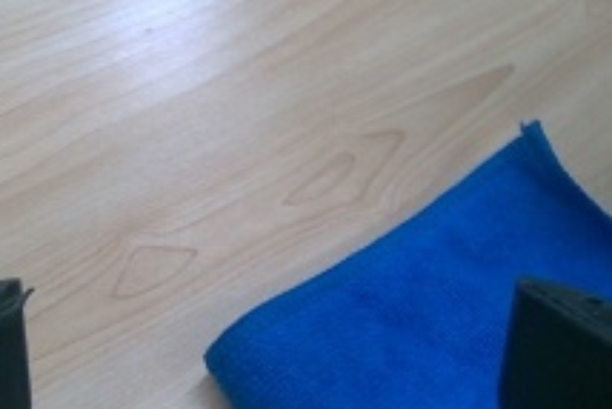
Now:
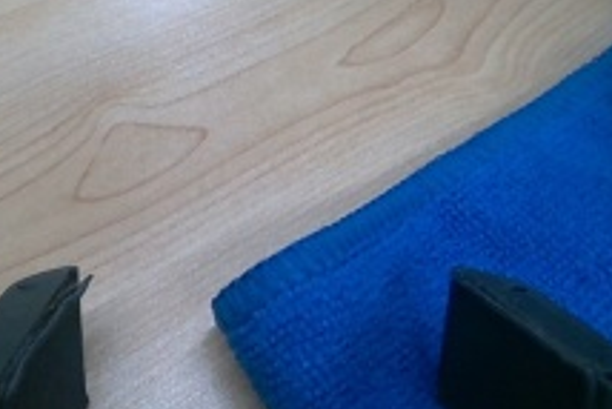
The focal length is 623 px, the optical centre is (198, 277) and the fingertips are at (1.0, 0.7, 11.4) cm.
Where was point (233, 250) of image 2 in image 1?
[215, 326]
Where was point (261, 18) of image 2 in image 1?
[232, 173]
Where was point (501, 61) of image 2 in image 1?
[392, 199]
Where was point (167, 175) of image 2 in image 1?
[171, 280]
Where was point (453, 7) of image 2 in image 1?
[360, 161]
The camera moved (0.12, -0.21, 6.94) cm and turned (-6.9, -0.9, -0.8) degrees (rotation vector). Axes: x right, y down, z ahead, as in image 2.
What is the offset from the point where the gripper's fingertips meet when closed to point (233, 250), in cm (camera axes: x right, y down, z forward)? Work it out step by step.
In image 1: (215, 326)
Lens distortion: small
With the camera's turn undone = (215, 326) rotated by (6.9, 0.9, 0.8) degrees = (225, 251)
Disparity in x = 225 - 233 = -8 px, too small to triangulate
Estimated depth ≈ 12.0 cm
Right of the camera = (x - centre x) × depth / focal length = (233 - 198) × 12.0 / 623 = 0.7 cm
Down from the camera = (y - centre y) × depth / focal length = (250 - 277) × 12.0 / 623 = -0.5 cm
Offset = (right, down, depth) - fingertips = (0.7, -0.5, 12.0) - (1.0, 0.7, 11.4) = (-0.3, -1.2, 0.6) cm
Would the fingertips close on that exact spot? maybe
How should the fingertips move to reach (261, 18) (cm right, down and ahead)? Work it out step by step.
In image 1: (232, 173)
Lens distortion: small
With the camera's turn undone = (232, 173) rotated by (6.9, 0.9, 0.8) degrees = (245, 94)
Disparity in y = 94 - 18 = 76 px
Pixels from centre = 94 - 277 = -183 px
Depth = (focal length × move down - pixels from centre × move ahead) / disparity = (623 × (-0.21) - (-183) × 6.94) / 76 = (-130.83 - (-1270.02)) / 76 = 1139.19 / 76 = 15.0 cm
Right of the camera = (x - centre x) × depth / focal length = (261 - 198) × 15.0 / 623 = 1.5 cm
Down from the camera = (y - centre y) × depth / focal length = (18 - 277) × 15.0 / 623 = -6.2 cm
Offset = (right, down, depth) - fingertips = (1.5, -6.2, 15.0) - (1.0, 0.7, 11.4) = (0.5, -6.9, 3.6) cm
Would the fingertips close on that exact spot? no
